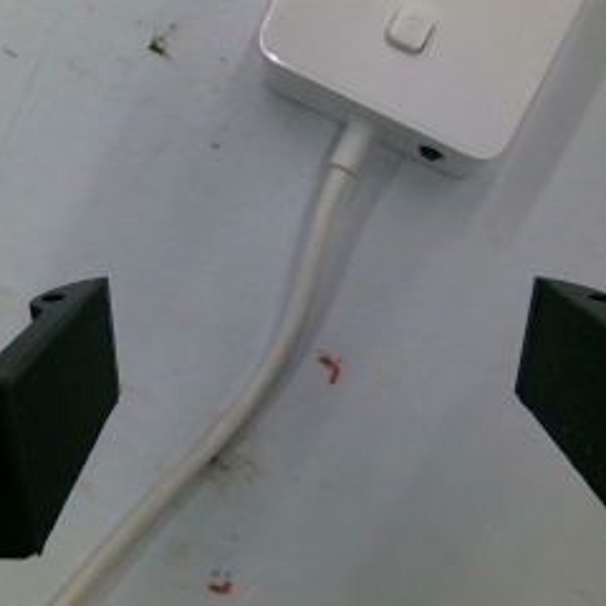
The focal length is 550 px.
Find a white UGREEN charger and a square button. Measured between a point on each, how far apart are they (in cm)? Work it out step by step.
White UGREEN charger: pixel (433, 66), depth ≈ 16.9 cm
Square button: pixel (405, 36), depth ≈ 16.8 cm
Gap across the image ≈ 1.3 cm
Depth gap = 16.9 − 16.8 = 0.1 cm
Total distance = √(gap across the image² + depth gap²) = √(1.3² + 0.1²) = 1.3 cm
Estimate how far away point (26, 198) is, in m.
0.21
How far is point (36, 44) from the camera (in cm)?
20.8
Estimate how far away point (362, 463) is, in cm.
20.7
